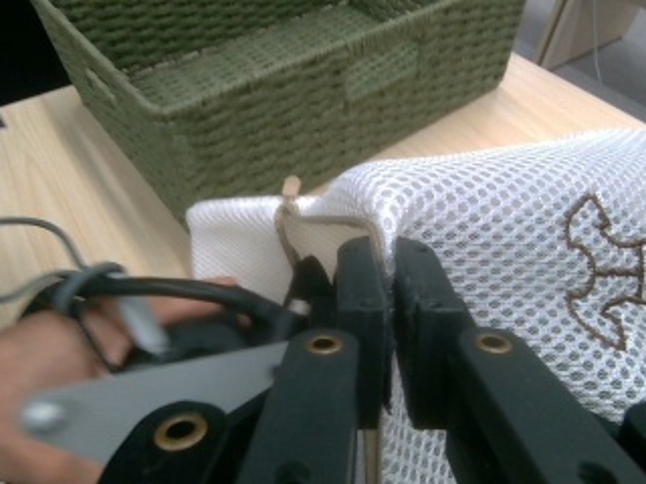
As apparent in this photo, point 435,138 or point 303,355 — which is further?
point 435,138

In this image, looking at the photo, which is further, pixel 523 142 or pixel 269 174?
pixel 523 142

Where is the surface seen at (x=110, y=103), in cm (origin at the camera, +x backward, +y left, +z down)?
(-34.7, 16.5, -10.8)

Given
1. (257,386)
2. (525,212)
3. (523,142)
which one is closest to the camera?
(257,386)

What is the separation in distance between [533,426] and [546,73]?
1.794 feet

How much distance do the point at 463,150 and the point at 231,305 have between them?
0.33 metres

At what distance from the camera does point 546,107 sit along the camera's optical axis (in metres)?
0.46

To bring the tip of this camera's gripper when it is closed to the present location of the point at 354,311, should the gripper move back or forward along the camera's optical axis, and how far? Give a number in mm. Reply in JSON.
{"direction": "back", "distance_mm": 35}

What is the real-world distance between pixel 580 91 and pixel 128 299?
0.51 meters

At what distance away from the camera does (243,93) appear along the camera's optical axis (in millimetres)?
281

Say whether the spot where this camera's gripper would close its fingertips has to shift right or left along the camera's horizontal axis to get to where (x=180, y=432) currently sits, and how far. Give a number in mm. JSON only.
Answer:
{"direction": "left", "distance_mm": 33}

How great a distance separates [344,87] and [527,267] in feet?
0.74

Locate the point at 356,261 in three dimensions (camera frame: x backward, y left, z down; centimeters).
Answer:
(-9.6, -0.7, 0.4)

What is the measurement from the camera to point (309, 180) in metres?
0.37

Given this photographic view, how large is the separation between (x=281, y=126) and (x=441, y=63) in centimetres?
16.9

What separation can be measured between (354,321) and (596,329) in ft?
0.41

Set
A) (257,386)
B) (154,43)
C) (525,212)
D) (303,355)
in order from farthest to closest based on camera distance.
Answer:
(154,43)
(525,212)
(257,386)
(303,355)

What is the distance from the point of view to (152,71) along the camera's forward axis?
480 millimetres

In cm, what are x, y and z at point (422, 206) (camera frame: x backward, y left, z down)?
(-13.1, -3.0, -1.1)

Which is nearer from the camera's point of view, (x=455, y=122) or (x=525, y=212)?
(x=525, y=212)

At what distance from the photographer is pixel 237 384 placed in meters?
0.12

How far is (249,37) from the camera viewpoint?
52.6cm

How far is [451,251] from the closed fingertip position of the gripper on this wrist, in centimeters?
3.9

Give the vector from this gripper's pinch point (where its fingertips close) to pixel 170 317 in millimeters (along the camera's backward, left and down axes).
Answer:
(-49, 68, 21)

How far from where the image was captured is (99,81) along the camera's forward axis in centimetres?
34.5

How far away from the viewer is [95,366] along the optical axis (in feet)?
0.54

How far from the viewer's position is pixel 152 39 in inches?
18.33
